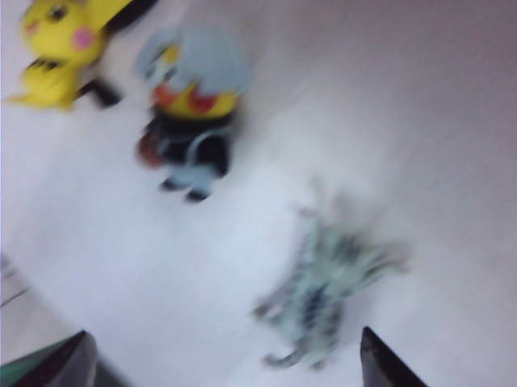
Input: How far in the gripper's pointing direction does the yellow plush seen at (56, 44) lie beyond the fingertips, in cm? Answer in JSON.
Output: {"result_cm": 9.6}
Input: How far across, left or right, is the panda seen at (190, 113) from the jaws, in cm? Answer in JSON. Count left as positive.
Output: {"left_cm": 1.8}
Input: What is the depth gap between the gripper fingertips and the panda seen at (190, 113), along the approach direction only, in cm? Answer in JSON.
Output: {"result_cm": 6.1}
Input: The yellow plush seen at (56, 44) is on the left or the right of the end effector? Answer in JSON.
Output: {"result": "left"}
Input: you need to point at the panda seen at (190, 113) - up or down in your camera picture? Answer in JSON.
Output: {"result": "up"}
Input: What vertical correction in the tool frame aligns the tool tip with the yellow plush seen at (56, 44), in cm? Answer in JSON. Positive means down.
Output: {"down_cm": -5.5}
